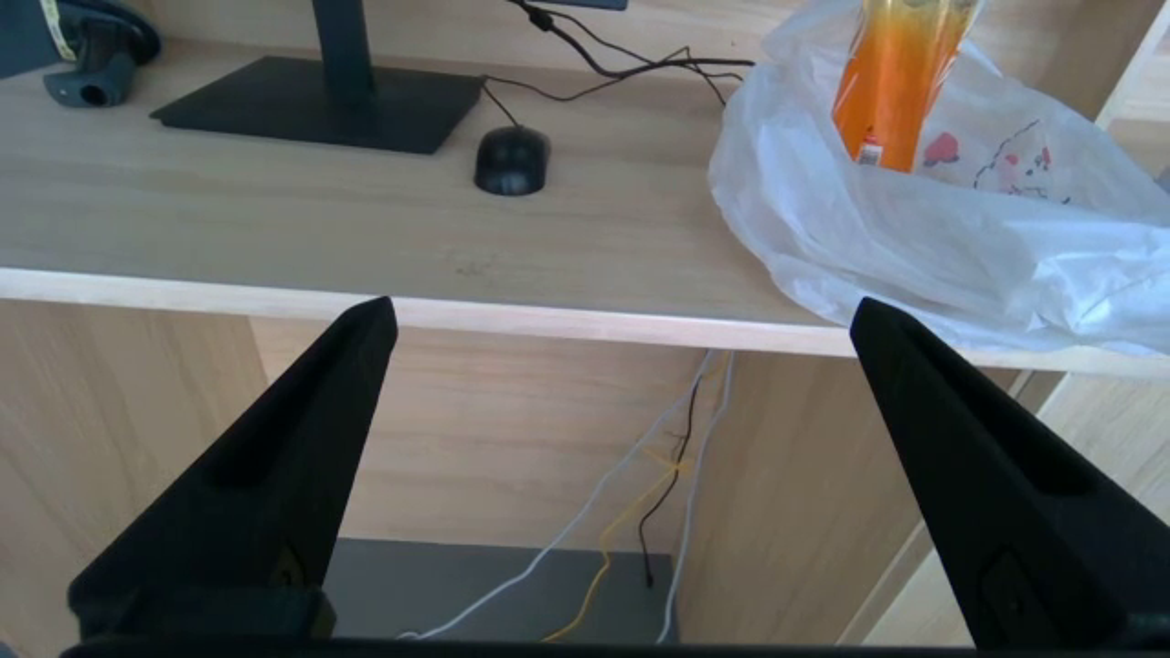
Q1. For the log: distance between the bottle at (911, 30) and the mouse at (514, 147), in cm? Answer in JSON.
A1. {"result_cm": 25.7}

Q2. The mouse less wide than 2 cm? Answer in JSON.
A2. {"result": false}

Q3. Say the depth of the mouse. Give it in cm. Answer in JSON.
A3. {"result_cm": 42.1}

Q4. From this vantage point, how far off is the bag, in cm? Answer in JSON.
A4. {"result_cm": 22.1}

Q5. Could you estimate how far the bottle is from the camera, in cm? Answer in JSON.
A5. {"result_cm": 35.3}

